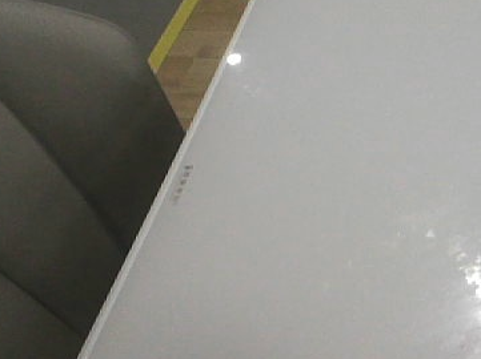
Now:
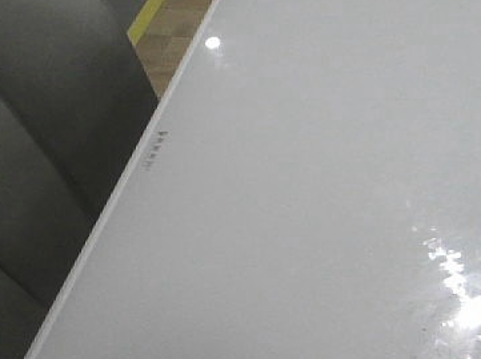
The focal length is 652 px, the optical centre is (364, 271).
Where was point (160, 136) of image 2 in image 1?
[186, 170]
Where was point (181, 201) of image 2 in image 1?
[209, 233]
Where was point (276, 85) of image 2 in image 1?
[298, 113]
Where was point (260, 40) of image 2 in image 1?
[281, 68]
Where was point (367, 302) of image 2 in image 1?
[396, 331]
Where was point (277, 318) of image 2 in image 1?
[307, 350]
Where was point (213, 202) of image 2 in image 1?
[240, 233]
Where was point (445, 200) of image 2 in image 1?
[472, 224]
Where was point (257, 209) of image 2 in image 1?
[284, 239]
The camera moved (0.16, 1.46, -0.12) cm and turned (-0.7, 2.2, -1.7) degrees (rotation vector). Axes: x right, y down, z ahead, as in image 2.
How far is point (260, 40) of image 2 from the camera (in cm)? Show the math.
Match in image 1: (281, 68)
Lens distortion: small
With the camera's turn undone = (281, 68) rotated by (0.7, -2.2, 1.7) degrees = (261, 55)
Shift in y = 55 − 40 = 15 px
Pixels from centre = 55 − 271 = -216 px
Depth = (focal length × move down − pixels from centre × move ahead) / shift = (652 × 1.46 − (-216) × (-0.12)) / 15 = (951.92 − 25.92) / 15 = 926 / 15 = 61.7 cm
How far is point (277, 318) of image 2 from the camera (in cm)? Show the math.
Match in image 1: (307, 350)
Lens distortion: small
With the camera's turn undone = (307, 350) rotated by (0.7, -2.2, 1.7) degrees = (280, 340)
Shift in y = 340 − 318 = 22 px
Pixels from centre = 340 − 271 = 69 px
Depth = (focal length × move down − pixels from centre × move ahead) / shift = (652 × 1.46 − 69 × (-0.12)) / 22 = (951.92 − (-8.28)) / 22 = 960.2 / 22 = 43.6 cm
